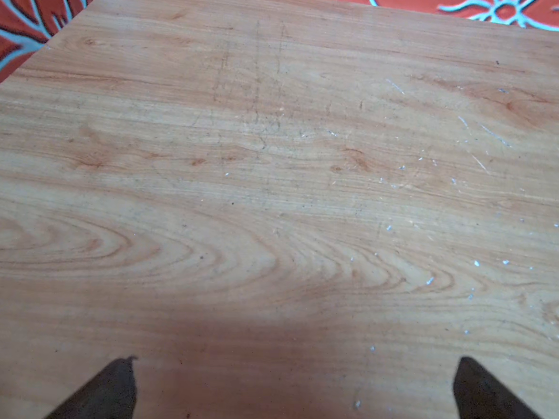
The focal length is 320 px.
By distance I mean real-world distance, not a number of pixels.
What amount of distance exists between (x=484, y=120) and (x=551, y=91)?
0.10 m

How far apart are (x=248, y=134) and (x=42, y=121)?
15.3 centimetres

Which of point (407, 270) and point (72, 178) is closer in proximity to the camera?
point (407, 270)

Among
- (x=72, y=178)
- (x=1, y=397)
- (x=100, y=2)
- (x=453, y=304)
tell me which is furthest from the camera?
(x=100, y=2)

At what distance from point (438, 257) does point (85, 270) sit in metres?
0.20

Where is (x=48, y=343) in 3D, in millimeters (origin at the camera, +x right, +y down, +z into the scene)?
(-109, 59, 159)

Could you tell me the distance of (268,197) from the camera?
0.688 ft

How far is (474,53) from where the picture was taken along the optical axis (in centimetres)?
32.3

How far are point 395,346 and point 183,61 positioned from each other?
274 mm

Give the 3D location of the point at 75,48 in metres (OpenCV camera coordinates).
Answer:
(-0.188, -0.140, 0.296)

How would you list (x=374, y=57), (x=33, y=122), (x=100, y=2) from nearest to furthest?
1. (x=33, y=122)
2. (x=374, y=57)
3. (x=100, y=2)

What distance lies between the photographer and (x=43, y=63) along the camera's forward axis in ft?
0.92

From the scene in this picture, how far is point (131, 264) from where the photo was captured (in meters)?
0.18

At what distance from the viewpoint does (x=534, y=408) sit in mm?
148

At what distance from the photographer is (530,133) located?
25.5 centimetres

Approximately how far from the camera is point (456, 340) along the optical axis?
16.4 cm

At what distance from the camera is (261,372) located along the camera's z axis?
0.15 m

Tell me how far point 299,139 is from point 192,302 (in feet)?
0.43

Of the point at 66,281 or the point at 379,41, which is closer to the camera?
the point at 66,281

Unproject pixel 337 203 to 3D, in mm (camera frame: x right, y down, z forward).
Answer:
(38, -4, 209)

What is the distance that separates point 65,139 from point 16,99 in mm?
66

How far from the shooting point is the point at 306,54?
12.10 inches

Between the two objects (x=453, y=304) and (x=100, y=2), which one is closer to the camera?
(x=453, y=304)
